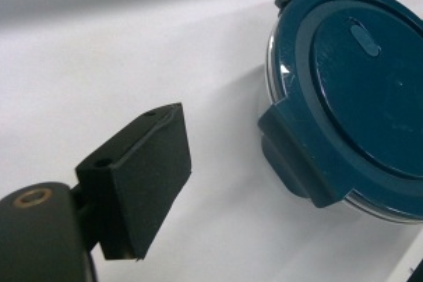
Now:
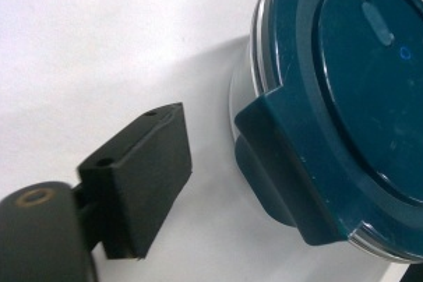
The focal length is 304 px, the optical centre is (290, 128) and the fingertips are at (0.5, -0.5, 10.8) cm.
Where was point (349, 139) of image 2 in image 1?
[342, 129]
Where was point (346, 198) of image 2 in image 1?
[341, 172]
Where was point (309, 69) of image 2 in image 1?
[307, 83]
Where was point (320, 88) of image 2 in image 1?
[317, 96]
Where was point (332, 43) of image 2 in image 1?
[326, 61]
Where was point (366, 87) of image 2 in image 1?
[356, 90]
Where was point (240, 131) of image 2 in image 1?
[263, 132]
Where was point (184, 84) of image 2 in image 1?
[225, 104]
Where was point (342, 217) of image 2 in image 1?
[337, 184]
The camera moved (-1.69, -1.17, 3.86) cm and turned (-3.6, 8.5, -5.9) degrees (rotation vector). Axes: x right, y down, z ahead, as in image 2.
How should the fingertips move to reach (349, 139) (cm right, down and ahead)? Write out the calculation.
Match in image 1: (342, 129)
Lens distortion: small
With the camera's turn undone = (342, 129) rotated by (3.6, -8.5, 5.9) degrees = (297, 113)
Shift in x = 297 - 349 = -52 px
Pixels from centre = 297 - 290 = 7 px
Depth = (focal length * move right - pixels from centre * move ahead) / shift = (304 * (-1.69) - 7 * 3.86) / (-52) = (-513.76 - 27.02) / (-52) = -540.78 / (-52) = 10.4 cm
Right of the camera = (x - centre x) * depth / focal length = (349 - 290) * 10.4 / 304 = 2.0 cm
Down from the camera = (y - centre y) * depth / focal length = (139 - 128) * 10.4 / 304 = 0.4 cm
From the fingertips = (right, down, depth) - fingertips = (2.0, 0.4, 10.4) - (0.5, -0.5, 10.8) = (1.5, 0.9, -0.4) cm
Between the fingers? yes
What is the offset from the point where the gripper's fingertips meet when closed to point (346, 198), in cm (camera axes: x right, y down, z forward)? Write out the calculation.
Match in image 1: (341, 172)
Lens distortion: small
With the camera's turn undone = (341, 172) rotated by (3.6, -8.5, 5.9) degrees = (292, 155)
Shift in x = 292 - 346 = -54 px
Pixels from centre = 292 - 290 = 2 px
Depth = (focal length * move right - pixels from centre * move ahead) / shift = (304 * (-1.69) - 2 * 3.86) / (-54) = (-513.76 - 7.72) / (-54) = -521.48 / (-54) = 9.7 cm
Right of the camera = (x - centre x) * depth / focal length = (346 - 290) * 9.7 / 304 = 1.8 cm
Down from the camera = (y - centre y) * depth / focal length = (198 - 128) * 9.7 / 304 = 2.2 cm
From the fingertips = (right, down, depth) - fingertips = (1.8, 2.2, 9.7) - (0.5, -0.5, 10.8) = (1.3, 2.7, -1.1) cm
Between the fingers? no
